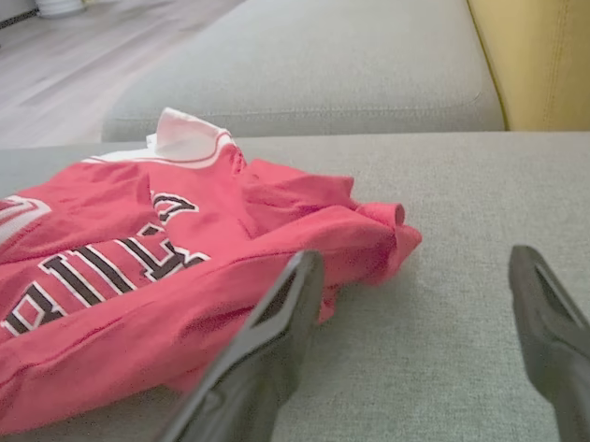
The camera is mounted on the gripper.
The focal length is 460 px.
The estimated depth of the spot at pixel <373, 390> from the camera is 208 mm.
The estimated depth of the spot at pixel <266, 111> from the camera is 630 mm.
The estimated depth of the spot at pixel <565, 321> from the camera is 74 mm.
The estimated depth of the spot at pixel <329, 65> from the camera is 663 mm.
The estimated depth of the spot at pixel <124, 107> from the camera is 710 mm.
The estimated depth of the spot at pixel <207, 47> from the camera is 819 mm.
